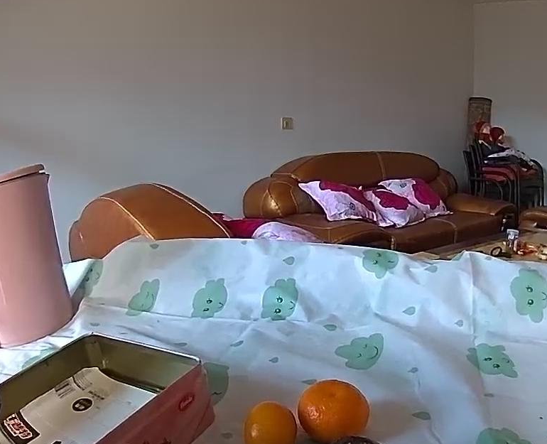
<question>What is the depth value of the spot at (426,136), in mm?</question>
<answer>About 4092 mm</answer>
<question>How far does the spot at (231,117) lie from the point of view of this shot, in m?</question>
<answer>About 2.945 m</answer>
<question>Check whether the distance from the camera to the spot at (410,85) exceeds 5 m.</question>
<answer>No</answer>
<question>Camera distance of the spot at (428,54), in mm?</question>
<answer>About 4011 mm</answer>
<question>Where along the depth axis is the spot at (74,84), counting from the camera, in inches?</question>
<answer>About 91.3 in</answer>
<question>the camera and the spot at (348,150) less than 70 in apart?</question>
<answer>No</answer>
